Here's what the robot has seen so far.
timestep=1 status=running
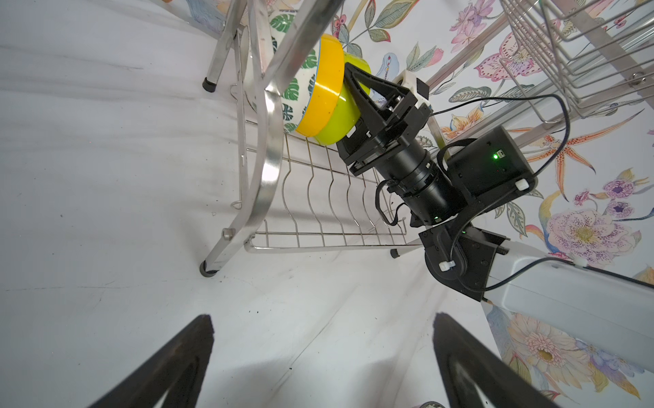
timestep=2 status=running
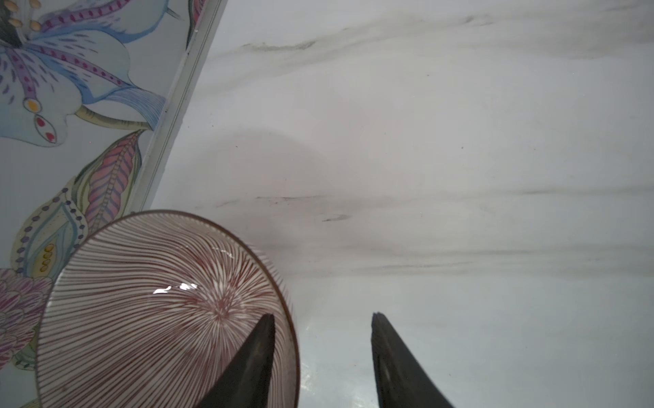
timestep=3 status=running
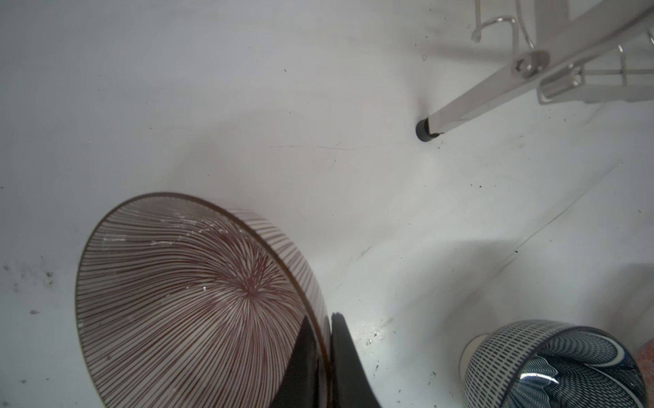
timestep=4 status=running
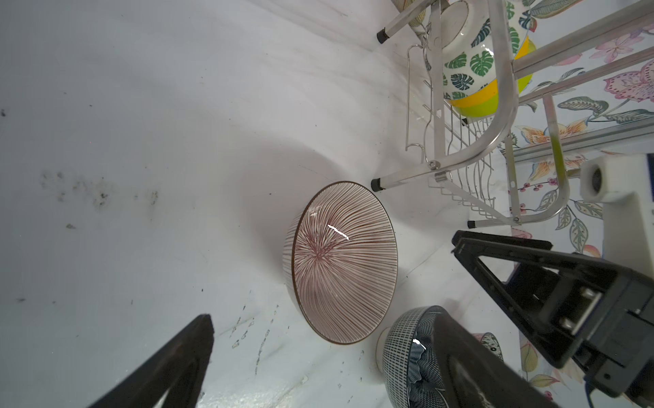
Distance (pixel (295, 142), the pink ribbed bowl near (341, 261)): 12.0 centimetres
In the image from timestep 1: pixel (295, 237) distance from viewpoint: 29.9 centimetres
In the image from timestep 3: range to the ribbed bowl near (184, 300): 12.1 centimetres
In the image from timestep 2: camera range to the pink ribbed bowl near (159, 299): 13.1 centimetres
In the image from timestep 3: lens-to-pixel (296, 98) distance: 15.8 centimetres
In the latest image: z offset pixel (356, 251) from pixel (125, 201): 8.2 centimetres
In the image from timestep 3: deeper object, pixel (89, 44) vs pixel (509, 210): pixel (509, 210)
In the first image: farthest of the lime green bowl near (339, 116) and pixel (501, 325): pixel (501, 325)
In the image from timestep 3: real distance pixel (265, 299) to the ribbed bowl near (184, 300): 4.2 centimetres
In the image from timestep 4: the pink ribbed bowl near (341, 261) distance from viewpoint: 22.6 centimetres
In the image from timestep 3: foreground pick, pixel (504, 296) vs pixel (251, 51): pixel (251, 51)
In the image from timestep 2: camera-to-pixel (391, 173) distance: 14.4 centimetres
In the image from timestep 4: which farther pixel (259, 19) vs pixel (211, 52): pixel (259, 19)
